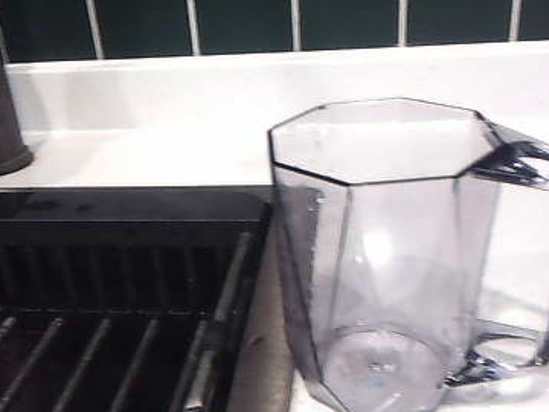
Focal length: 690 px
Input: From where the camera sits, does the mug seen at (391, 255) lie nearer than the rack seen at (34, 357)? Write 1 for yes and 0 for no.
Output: 1
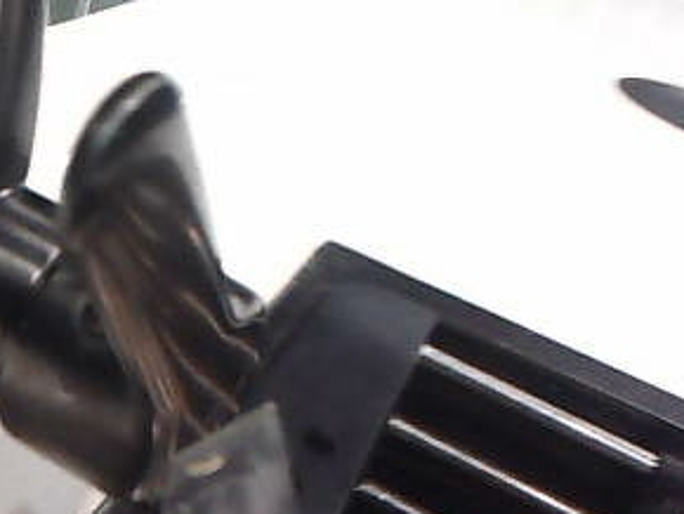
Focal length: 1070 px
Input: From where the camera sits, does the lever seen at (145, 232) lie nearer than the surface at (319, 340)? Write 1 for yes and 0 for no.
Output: 1
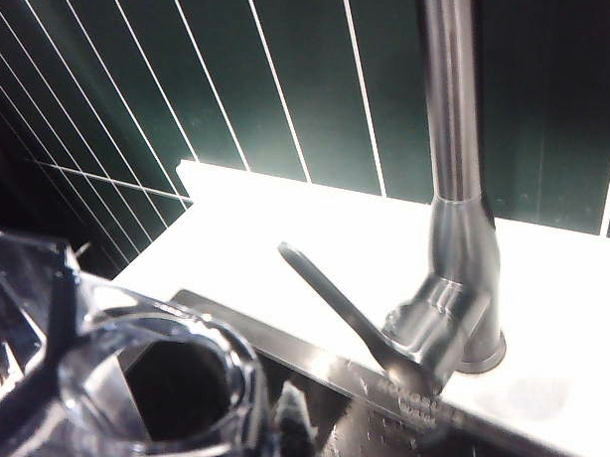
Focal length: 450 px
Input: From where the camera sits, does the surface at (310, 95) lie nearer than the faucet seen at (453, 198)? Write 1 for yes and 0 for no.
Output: 0
